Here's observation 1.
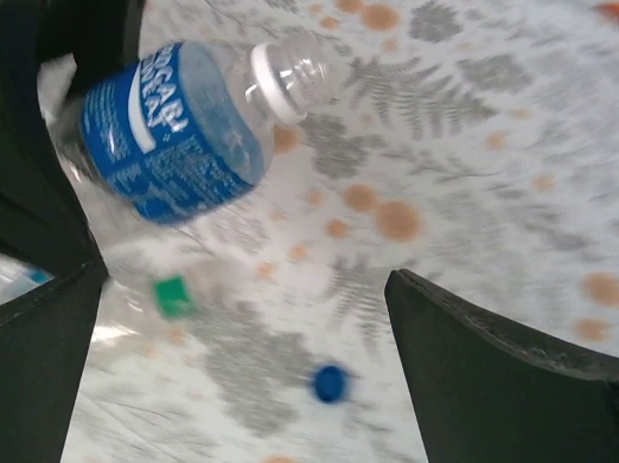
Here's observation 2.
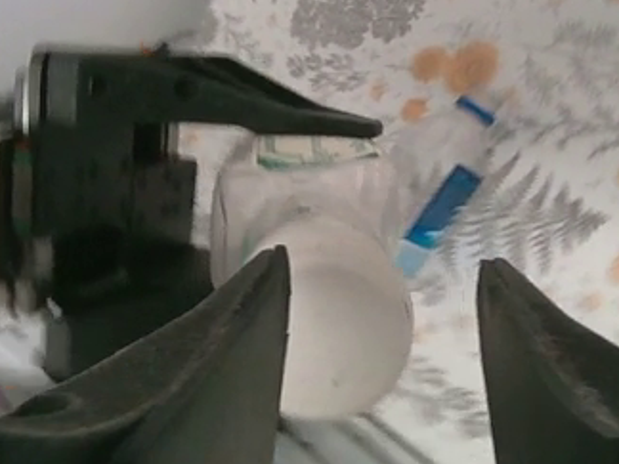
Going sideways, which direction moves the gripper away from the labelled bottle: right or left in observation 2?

left

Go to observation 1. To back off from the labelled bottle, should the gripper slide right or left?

right

